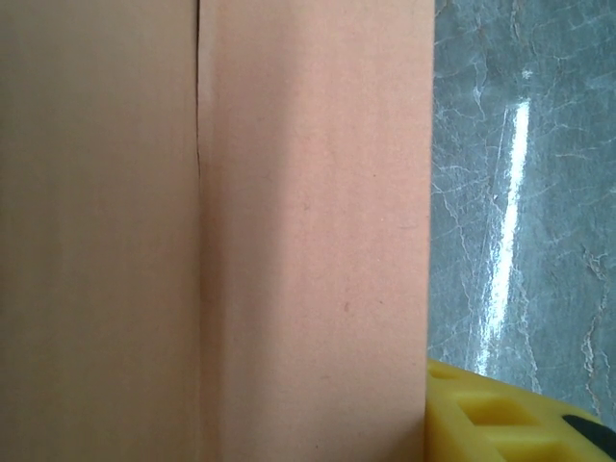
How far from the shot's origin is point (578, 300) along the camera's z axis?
0.161m

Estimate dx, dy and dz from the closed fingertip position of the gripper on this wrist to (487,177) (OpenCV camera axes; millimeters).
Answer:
(78, -58, 68)

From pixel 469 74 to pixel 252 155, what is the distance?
138 mm

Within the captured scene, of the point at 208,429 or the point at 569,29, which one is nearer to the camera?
the point at 208,429

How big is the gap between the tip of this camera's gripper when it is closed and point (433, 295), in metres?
0.090

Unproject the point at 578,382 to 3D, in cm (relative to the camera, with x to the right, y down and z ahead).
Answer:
(11.9, 6.5, 16.2)

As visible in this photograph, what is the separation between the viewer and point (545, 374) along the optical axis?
0.162 meters

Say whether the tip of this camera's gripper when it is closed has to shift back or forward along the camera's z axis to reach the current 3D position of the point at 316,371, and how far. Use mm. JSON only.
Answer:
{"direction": "back", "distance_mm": 30}

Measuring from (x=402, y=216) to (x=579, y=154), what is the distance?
143mm

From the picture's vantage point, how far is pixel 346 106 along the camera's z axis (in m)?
0.062

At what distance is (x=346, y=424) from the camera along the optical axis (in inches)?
2.50

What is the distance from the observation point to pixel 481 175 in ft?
0.531

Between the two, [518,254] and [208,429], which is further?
[518,254]

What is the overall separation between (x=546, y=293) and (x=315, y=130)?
0.149m

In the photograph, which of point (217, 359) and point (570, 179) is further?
point (570, 179)

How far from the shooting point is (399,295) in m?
0.063

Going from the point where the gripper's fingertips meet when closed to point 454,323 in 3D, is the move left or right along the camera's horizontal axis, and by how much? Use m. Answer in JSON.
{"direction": "right", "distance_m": 0.065}

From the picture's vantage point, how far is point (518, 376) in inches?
6.41

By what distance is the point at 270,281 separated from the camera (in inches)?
2.49

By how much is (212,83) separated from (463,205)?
131 millimetres

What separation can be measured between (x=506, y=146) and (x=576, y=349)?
0.303 ft

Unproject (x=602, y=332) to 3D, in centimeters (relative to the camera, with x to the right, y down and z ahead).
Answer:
(12.8, 4.3, 16.1)

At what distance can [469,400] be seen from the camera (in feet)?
0.232

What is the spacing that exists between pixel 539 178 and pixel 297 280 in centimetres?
14.5

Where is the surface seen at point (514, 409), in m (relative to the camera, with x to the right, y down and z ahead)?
(0.037, 0.031, 0.065)
